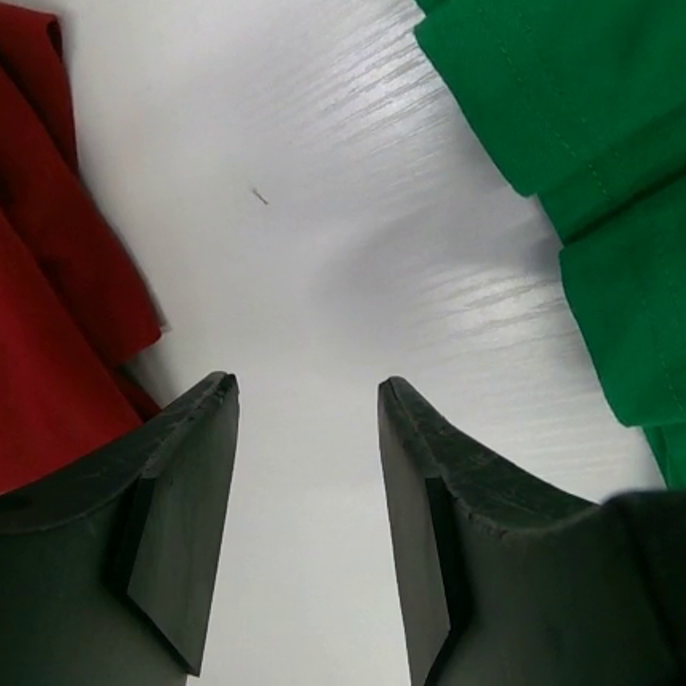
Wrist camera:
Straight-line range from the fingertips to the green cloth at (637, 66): 3.9 inches.
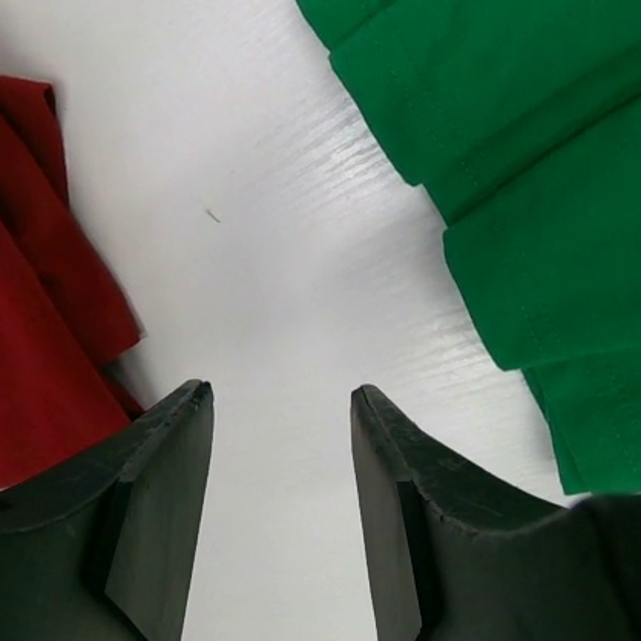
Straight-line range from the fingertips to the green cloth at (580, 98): 4.5 inches.
